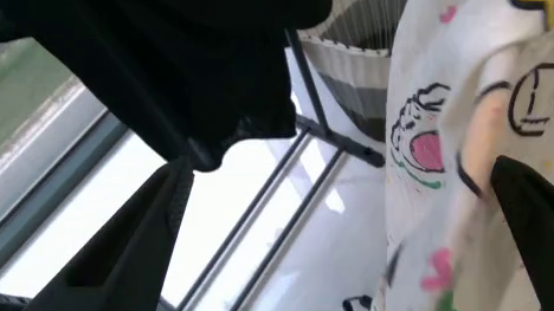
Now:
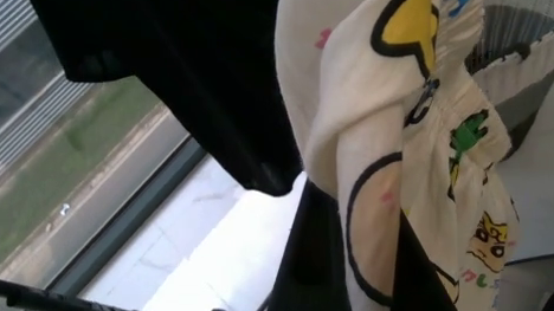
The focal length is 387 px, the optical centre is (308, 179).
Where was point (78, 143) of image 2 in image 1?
out of view
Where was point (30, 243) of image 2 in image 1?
out of view
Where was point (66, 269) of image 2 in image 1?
out of view
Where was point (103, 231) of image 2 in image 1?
[13, 216]
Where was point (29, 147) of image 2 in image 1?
out of view
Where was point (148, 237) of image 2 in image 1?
[68, 220]
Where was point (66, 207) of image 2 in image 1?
out of view
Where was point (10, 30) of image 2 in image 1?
out of view
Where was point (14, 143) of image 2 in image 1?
out of view
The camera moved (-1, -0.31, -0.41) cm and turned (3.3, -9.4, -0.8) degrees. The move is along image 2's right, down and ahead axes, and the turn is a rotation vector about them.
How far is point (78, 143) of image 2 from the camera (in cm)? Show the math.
In image 1: out of view, so can't triangulate
Depth ≈ 137.2 cm
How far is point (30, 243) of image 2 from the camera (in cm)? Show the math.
In image 1: out of view, so can't triangulate
Depth ≈ 142.5 cm
